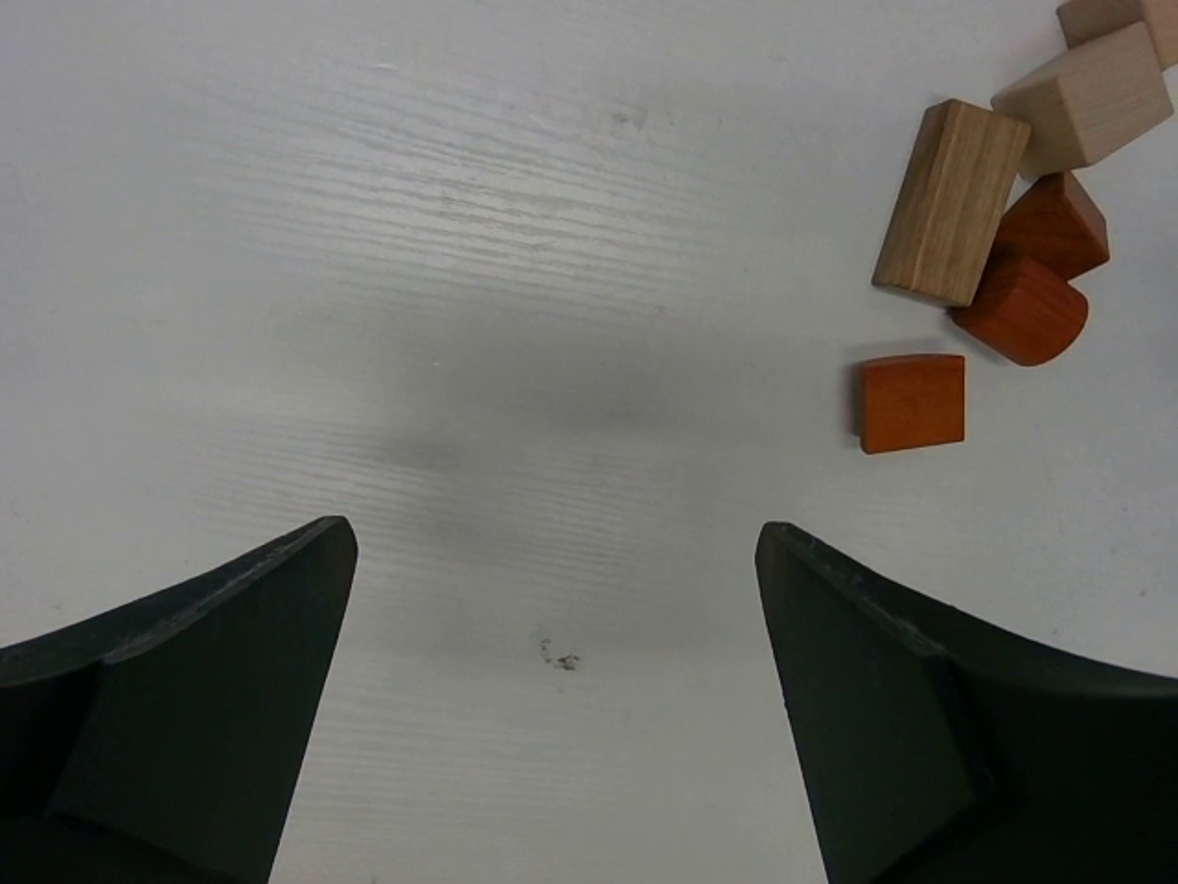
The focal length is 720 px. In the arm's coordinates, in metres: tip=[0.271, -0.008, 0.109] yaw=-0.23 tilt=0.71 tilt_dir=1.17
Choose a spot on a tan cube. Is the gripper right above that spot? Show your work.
Tan cube: pixel (1094, 100)
Where the gripper would land: (523, 451)
Error right in the image ≈ 0.169 m
Error up in the image ≈ 0.109 m
Image right, in the arm's axes = (cos(yaw), sin(yaw)) = (cos(-0.23), sin(-0.23)) = (0.974, -0.228)
Image up, in the arm's axes = (-sin(yaw), cos(yaw)) = (0.228, 0.974)
Move = error right * image right + error up * image up = 0.169 * (0.974, -0.228) + 0.109 * (0.228, 0.974) = (0.189, 0.068) m
Goal = tip + move = (0.271, -0.008) + (0.189, 0.068) = (0.460, 0.060) m
Distance to move = sqrt(0.189^2 + 0.068^2) = 0.201 m
Lined up (within 0.02 m)? 0.201 >= 0.02, so no
